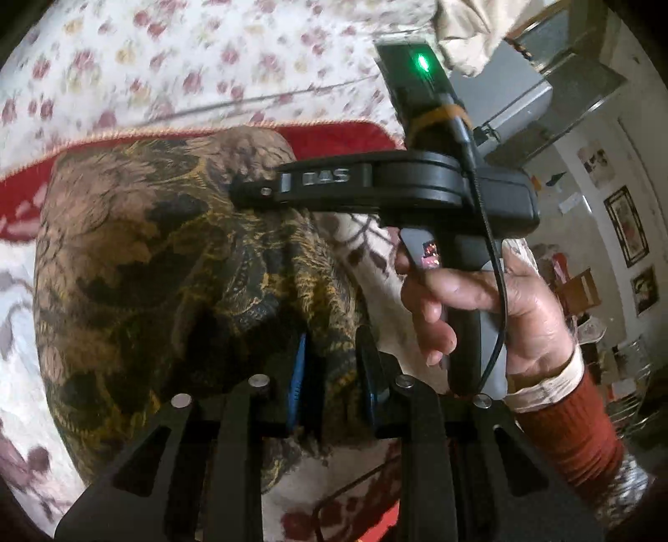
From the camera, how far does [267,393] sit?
71mm

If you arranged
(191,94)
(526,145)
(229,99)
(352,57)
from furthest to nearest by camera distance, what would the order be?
(526,145)
(352,57)
(229,99)
(191,94)

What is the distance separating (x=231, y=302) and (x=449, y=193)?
4.28 inches

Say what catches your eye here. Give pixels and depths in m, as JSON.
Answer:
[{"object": "grey cabinet", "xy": [514, 96], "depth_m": 0.624}]

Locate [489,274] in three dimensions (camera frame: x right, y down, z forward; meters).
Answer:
(0.082, 0.000, 0.115)

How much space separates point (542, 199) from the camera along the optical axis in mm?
2783

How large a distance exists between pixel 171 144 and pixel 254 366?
181 millimetres

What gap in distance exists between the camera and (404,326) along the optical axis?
26.2 centimetres

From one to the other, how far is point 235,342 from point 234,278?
0.033 metres

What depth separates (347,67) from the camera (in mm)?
349

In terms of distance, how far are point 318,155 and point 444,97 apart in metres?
0.286

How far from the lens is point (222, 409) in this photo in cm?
6.6

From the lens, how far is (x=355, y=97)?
0.400 m

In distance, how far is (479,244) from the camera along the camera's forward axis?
11.7 centimetres

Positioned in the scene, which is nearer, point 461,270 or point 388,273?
point 461,270

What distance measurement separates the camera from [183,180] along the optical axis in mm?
138

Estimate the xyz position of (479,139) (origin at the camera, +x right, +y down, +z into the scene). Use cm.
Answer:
(46.1, -41.6, 61.8)

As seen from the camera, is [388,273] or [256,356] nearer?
[256,356]
